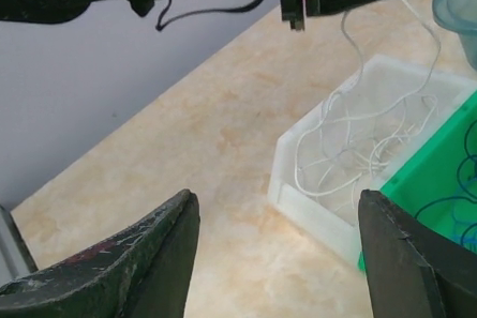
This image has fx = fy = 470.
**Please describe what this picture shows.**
The picture shows a gripper's dark fingers above a mottled beige surface, with a pale cable hanging over a container of similar cables beside a green container holding blue ones.

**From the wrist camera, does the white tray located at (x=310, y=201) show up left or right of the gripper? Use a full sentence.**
The white tray located at (x=310, y=201) lies to the gripper's right.

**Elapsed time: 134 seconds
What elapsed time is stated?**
134 seconds

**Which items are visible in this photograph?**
The photograph shows a white container, a green container, white and blue cables, part of a light blue object, a mottled beige surface and dark gripper parts.

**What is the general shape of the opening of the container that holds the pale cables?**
Roughly rectangular with angled corners

